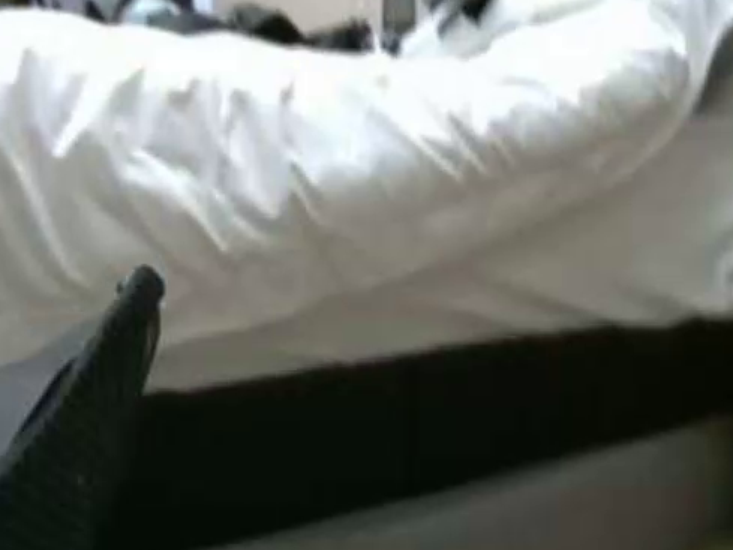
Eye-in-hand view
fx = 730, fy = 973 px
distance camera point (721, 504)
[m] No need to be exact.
Roughly 1.09 m

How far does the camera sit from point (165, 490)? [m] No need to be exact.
Roughly 0.67 m

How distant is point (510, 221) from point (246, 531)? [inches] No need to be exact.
Roughly 14 in

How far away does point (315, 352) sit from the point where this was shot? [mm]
Roughly 688 mm

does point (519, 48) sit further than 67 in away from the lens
Nope

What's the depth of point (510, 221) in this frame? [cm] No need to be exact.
Roughly 74 cm

